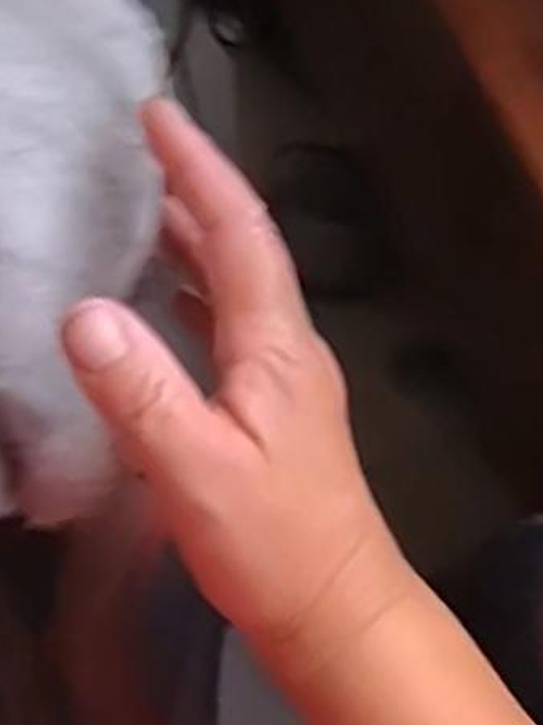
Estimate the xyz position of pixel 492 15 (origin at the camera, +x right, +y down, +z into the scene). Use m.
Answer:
(0.132, -0.207, 0.564)

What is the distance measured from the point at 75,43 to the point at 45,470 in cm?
13.4

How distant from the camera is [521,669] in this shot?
38.2 centimetres

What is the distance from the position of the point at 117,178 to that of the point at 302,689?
167 millimetres

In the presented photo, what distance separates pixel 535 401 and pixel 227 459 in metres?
0.65

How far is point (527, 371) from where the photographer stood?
0.85 meters

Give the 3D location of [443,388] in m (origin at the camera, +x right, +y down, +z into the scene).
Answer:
(0.166, 0.026, 0.902)

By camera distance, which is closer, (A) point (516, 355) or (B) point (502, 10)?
(B) point (502, 10)

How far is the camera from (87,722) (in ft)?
1.27

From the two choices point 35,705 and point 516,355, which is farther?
point 516,355

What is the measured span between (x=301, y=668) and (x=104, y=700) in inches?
6.08

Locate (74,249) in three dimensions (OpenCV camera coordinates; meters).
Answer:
(-0.061, -0.035, 0.301)

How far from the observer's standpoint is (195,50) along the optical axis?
1.12 metres

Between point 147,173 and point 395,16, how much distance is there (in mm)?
598

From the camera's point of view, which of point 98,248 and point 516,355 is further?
point 516,355

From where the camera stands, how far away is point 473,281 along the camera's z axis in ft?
2.90

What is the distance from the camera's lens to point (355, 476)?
0.28 metres

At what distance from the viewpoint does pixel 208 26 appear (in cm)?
111.2

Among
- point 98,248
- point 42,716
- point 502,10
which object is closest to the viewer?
point 98,248

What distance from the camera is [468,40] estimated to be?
0.57 m

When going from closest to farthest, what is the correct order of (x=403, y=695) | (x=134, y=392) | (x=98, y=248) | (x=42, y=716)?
(x=134, y=392), (x=403, y=695), (x=98, y=248), (x=42, y=716)

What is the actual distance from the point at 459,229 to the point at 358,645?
2.206ft

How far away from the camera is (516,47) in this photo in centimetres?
55.9
